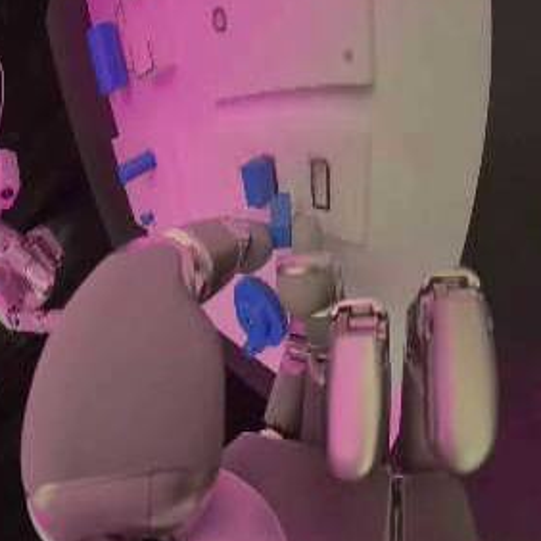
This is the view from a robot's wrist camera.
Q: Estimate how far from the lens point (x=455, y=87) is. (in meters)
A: 0.083 m
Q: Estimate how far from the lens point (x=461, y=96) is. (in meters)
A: 0.083 m
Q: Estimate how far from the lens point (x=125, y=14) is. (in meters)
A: 0.166 m
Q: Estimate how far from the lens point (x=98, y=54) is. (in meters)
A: 0.196 m
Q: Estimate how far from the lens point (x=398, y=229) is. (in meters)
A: 0.128 m
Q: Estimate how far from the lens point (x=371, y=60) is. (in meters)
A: 0.098 m
